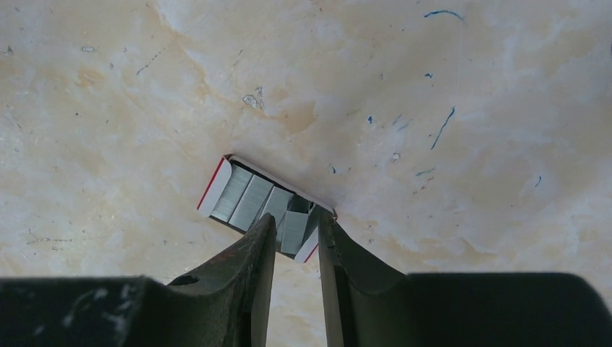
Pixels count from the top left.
A string stretched from the surface at (88, 112) to the surface at (55, 228) would measure 3.5 inches.
The distance from the camera to the surface at (199, 66) is 6.2 inches.
In this image, the depth of the surface at (247, 178) is roughly 6.8 inches.
From the viewpoint of this photo, the surface at (55, 228) is 8.0 inches away.
The depth of the surface at (570, 100) is 6.2 inches.
Measured from the camera, the farther of the surface at (182, 44) and the surface at (193, 192) is the surface at (193, 192).
The z-distance from the camera to the surface at (88, 112) is 6.7 inches.
